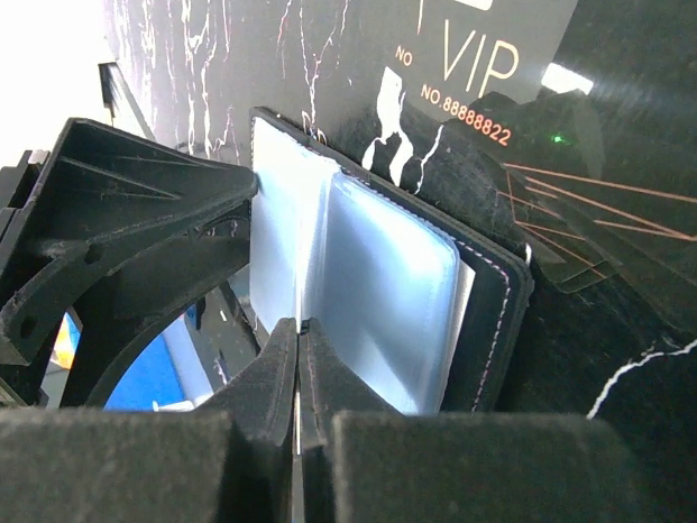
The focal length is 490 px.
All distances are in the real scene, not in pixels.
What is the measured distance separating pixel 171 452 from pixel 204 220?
0.567ft

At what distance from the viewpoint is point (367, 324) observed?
0.154m

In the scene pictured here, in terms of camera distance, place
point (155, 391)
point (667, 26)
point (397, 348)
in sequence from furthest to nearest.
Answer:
point (155, 391) > point (397, 348) > point (667, 26)

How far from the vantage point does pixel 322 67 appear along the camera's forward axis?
16.5 centimetres

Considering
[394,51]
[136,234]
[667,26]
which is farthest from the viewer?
[136,234]

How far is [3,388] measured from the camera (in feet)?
0.517

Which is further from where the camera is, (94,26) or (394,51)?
(94,26)

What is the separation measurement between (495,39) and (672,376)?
0.066 m

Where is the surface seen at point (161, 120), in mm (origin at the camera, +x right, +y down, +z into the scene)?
(-157, -118, 395)

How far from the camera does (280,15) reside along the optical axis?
0.183m

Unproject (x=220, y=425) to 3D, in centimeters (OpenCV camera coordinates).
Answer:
(-0.9, 1.2, 3.4)

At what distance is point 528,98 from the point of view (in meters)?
0.083

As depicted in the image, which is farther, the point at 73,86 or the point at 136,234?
the point at 73,86

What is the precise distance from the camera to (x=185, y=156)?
0.661ft

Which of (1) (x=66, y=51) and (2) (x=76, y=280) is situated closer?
(2) (x=76, y=280)

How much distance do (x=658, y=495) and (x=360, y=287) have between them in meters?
0.087

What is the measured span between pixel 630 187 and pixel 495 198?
4.3cm

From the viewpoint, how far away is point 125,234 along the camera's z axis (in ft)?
0.562

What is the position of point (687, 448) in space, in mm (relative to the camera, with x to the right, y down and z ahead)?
(59, 33, 89)

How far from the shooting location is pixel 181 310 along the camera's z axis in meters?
0.233

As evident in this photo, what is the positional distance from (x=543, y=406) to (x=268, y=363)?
6.3cm

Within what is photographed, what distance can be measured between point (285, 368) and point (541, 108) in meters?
0.067

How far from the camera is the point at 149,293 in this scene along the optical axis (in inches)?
8.87
